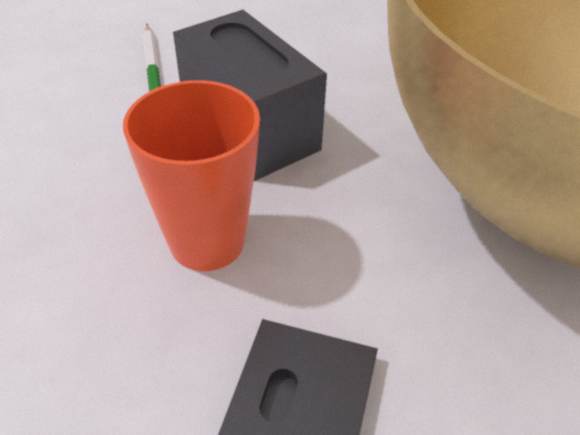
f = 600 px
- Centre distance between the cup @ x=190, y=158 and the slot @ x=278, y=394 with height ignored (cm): 9.3cm
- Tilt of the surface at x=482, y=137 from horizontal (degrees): 81 degrees
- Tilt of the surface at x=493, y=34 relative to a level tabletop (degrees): 55 degrees
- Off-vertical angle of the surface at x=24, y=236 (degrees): 90 degrees
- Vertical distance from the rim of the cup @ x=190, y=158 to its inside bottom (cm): 6.9cm
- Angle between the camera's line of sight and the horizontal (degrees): 47 degrees
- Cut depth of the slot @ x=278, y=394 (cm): 0.6cm
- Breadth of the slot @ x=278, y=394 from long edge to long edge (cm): 1.2cm
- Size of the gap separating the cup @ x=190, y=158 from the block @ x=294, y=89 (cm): 2.4cm
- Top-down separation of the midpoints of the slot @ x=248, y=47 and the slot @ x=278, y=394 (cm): 18.2cm
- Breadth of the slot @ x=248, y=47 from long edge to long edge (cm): 2.3cm
